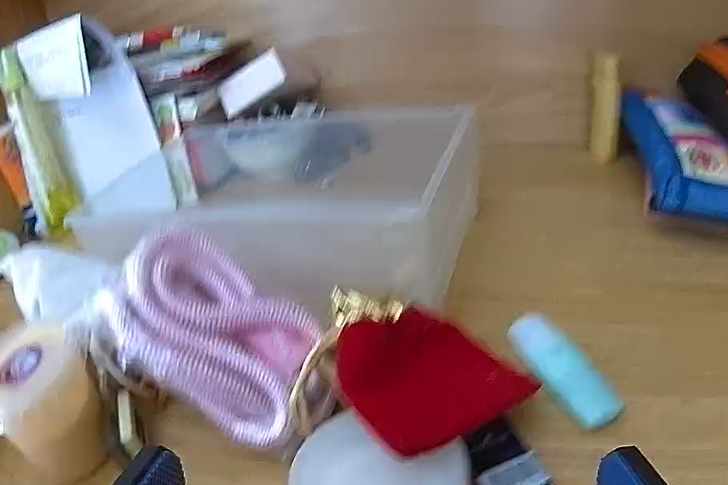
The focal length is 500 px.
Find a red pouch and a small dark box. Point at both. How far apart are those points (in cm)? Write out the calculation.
Red pouch: at (420, 379), depth ~ 20.5 cm
Small dark box: at (506, 462), depth ~ 19.1 cm
Difference across the image ~ 4.8 cm
Depth difference = 20.5 - 19.1 = 1.4 cm
Total distance = sqrt(difference across the image**2 + depth difference**2) = sqrt(4.8**2 + 1.4**2) = 5.0 cm
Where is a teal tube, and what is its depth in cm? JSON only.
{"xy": [566, 370], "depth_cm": 21.9}
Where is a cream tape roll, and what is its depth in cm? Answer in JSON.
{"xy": [35, 398], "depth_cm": 17.4}
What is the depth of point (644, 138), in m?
0.331
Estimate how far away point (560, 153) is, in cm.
44.6
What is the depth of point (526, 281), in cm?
29.7
